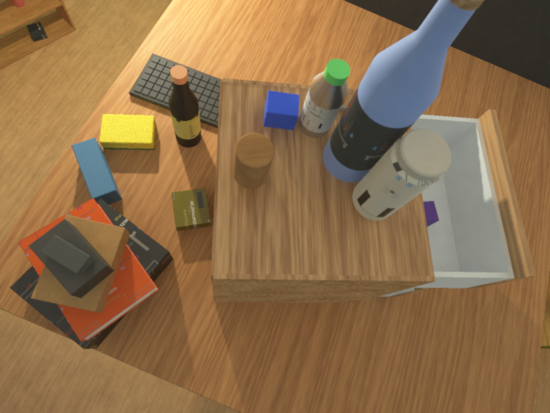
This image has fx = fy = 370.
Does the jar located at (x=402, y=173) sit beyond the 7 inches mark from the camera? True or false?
true
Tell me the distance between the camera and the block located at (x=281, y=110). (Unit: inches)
20.6
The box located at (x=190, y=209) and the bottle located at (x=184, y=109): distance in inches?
8.2
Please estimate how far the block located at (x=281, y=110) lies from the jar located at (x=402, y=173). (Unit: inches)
8.0
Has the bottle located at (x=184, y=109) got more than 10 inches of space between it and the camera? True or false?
true
